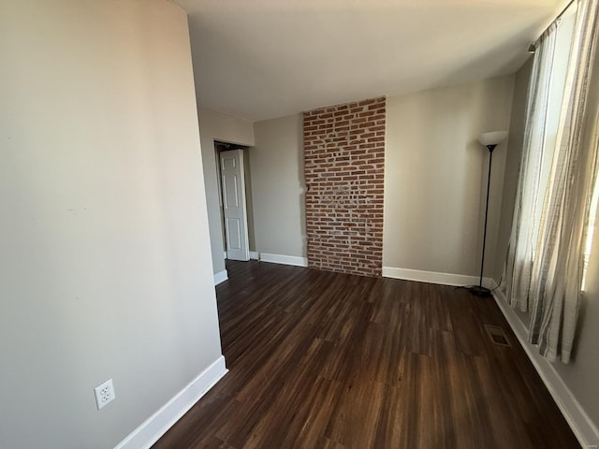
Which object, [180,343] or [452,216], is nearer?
[180,343]

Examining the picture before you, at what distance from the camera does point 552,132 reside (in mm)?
1691

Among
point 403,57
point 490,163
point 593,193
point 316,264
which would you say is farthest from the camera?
point 316,264

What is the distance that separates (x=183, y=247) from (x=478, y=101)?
3419 mm

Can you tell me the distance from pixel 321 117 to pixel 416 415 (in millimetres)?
3498

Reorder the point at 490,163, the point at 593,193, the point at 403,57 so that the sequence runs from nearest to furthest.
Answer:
the point at 593,193 → the point at 403,57 → the point at 490,163

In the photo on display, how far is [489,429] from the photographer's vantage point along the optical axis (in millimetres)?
1307

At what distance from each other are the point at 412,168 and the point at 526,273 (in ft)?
5.80

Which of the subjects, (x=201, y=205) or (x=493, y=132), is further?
(x=493, y=132)

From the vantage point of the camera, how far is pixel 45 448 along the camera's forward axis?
958mm

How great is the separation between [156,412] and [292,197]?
319cm

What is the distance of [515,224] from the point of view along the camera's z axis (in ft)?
6.85

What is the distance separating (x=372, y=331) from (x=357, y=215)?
5.73 ft

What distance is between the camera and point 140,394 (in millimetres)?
1279

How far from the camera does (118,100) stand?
1.15 meters

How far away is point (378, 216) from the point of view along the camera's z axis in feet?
11.2

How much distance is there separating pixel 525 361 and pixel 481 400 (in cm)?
63

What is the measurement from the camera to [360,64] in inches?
88.4

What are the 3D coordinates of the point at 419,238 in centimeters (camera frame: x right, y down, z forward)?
(163, 20, 323)

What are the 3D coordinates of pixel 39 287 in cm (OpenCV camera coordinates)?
(-100, 24, 92)

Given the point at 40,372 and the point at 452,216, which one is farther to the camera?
the point at 452,216

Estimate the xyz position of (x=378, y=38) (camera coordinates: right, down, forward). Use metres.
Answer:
(0.61, -1.44, 1.85)

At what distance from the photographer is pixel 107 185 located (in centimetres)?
112
